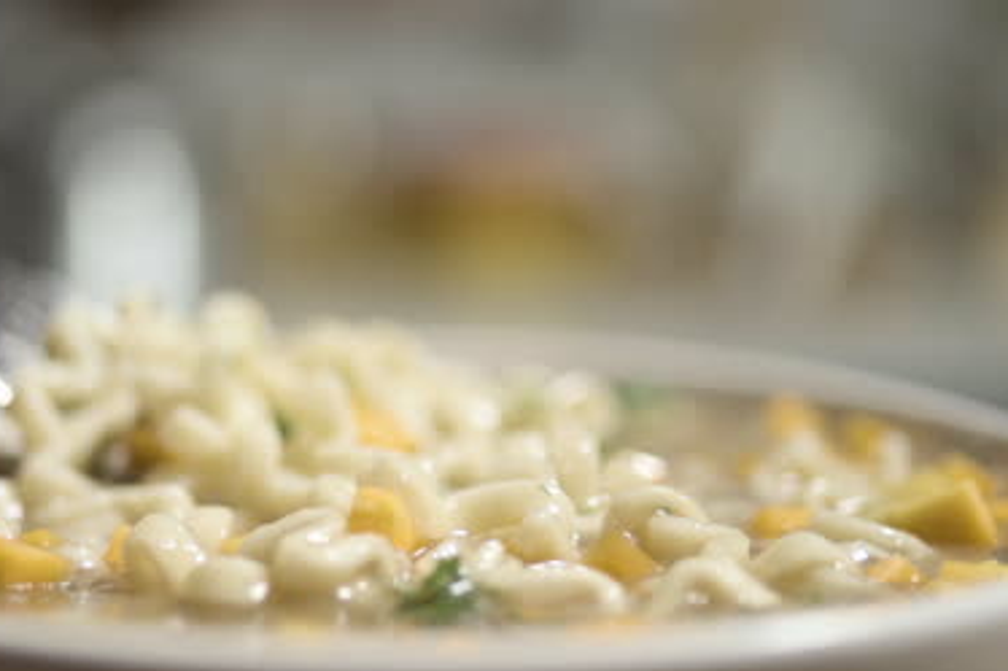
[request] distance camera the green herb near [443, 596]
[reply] Around 10.6 in
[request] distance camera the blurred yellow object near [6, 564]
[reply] Around 11.3 in
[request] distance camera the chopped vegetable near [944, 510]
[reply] Around 12.4 in
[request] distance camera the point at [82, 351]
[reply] Around 15.4 in
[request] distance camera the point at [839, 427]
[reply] Around 16.3 in
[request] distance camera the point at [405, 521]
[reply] Around 11.7 in
